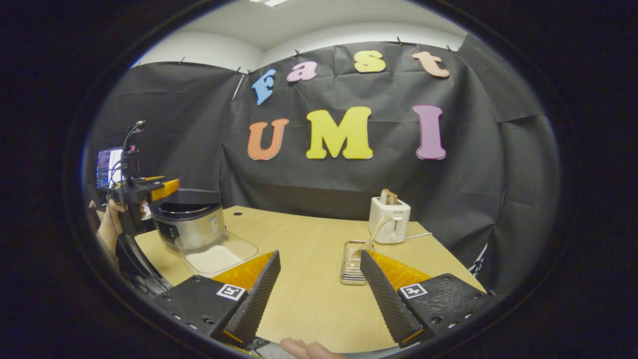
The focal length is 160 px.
> What's the straight distance from the rice cooker seen at (188, 219) over to the wooden table seen at (309, 289), in m?
0.403
> The wooden table seen at (309, 289) and the white toaster seen at (380, 211): which is further from the camera?
white toaster
> How far is the white toaster seen at (380, 211) from the wooden spoon seen at (373, 234), in m?
0.187
> Can you tell how far the wooden spoon seen at (373, 234) is from the camera, in m?
0.380
> Find the distance between the rice cooker seen at (188, 219) and the camera. (Unit: m)
0.371
> Would point (333, 170) be farther from the viewpoint than point (267, 149)? Write 1 for yes and 0 for no.
0
> Depth of point (323, 124) from the viewer, in m?
0.801
